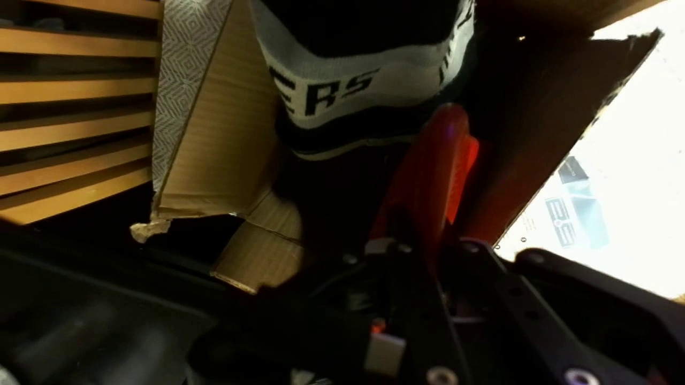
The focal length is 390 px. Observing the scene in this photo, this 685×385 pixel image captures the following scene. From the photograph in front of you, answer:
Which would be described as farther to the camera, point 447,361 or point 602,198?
point 602,198

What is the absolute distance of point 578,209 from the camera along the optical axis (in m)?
0.425

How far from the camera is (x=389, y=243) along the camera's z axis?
13.3cm

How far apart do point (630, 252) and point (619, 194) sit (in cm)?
8.1

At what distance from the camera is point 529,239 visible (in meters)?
0.447

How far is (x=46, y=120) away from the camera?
0.560 metres

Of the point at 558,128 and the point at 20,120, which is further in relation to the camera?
the point at 20,120

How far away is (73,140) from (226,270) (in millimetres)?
500

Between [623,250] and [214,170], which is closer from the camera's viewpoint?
[214,170]

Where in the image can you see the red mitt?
(428, 176)

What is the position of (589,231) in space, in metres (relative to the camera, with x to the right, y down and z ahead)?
(0.267, 0.041, 0.429)

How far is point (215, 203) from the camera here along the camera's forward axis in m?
0.325

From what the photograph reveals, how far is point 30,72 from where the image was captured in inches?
20.91

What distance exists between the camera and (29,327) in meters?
0.868

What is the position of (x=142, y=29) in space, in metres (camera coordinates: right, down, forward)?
(-0.338, -0.274, 0.656)

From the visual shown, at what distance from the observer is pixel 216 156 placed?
0.302 meters

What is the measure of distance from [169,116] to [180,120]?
0.83 inches

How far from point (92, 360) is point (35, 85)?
0.624 meters
